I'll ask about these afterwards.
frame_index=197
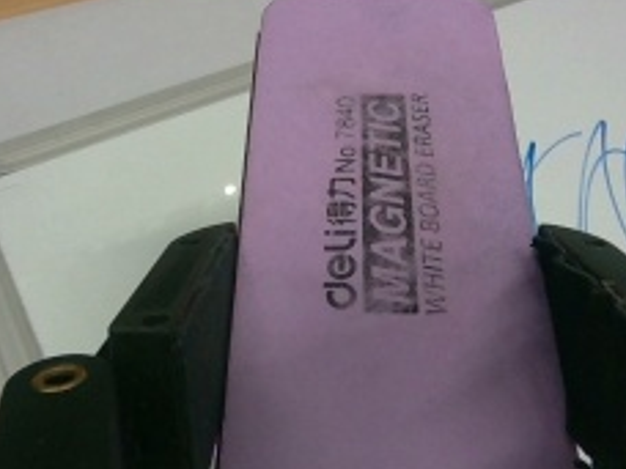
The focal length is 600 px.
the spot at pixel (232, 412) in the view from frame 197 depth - 8 cm
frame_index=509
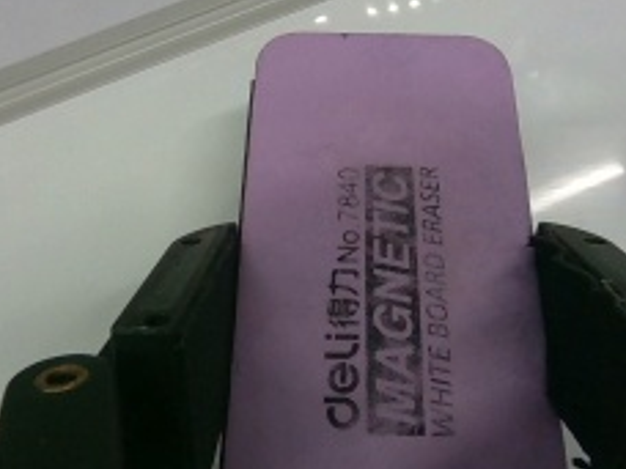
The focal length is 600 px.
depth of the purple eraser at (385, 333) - 8 cm
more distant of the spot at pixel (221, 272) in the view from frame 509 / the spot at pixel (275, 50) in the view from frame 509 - the spot at pixel (275, 50) in the view from frame 509
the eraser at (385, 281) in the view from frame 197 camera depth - 9 cm
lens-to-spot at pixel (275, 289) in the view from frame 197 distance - 9 cm
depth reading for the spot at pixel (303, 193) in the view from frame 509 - 9 cm
